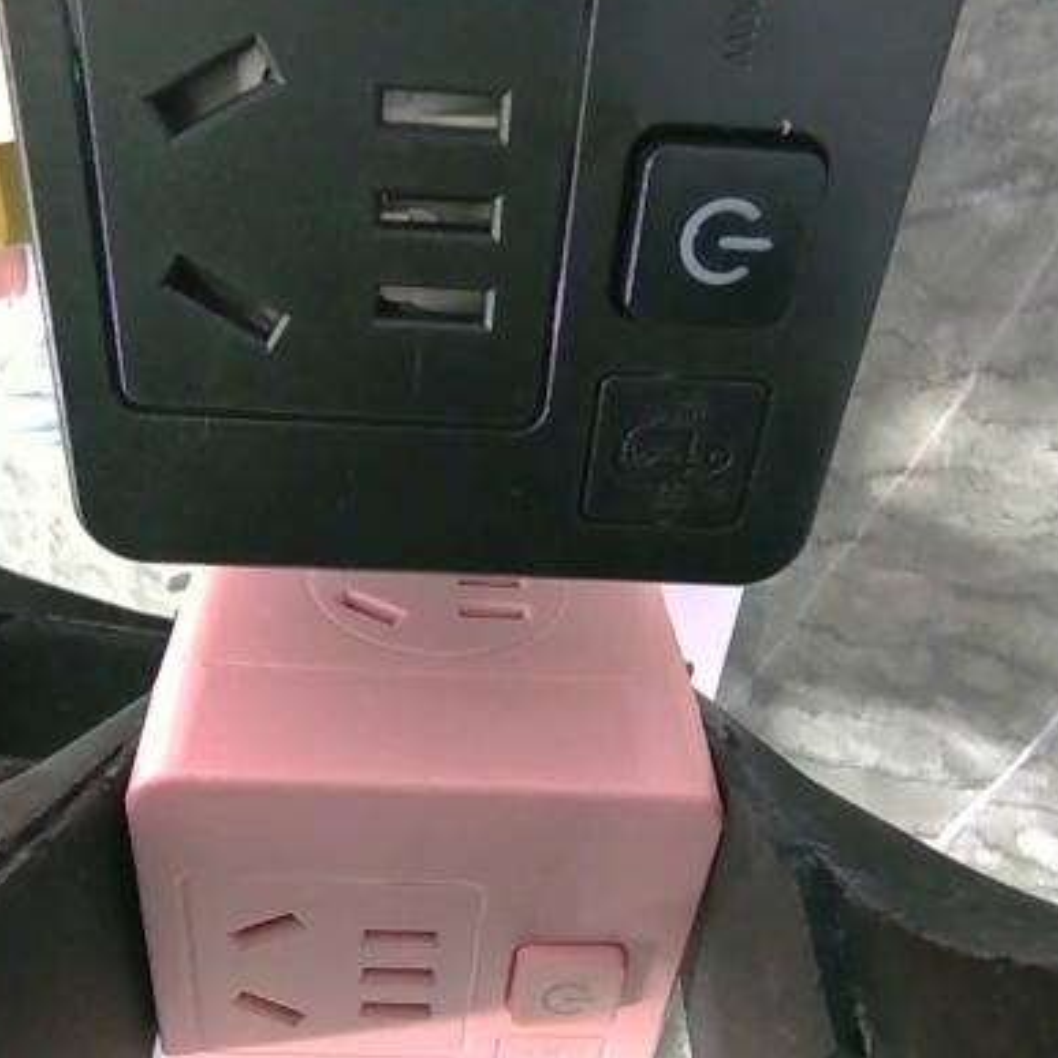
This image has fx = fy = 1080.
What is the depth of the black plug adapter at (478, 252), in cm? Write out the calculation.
Real size ≈ 6.3 cm
Edge pixels: (42, 252), (887, 252)
Size in pixels = 887 - 42 = 845 px
Depth = focal length · real size / size in pixels = 1080 · 6.3 / 845 = 8.1 cm
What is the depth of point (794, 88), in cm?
7.4
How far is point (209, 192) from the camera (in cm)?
7.7
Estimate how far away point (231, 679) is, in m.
0.11
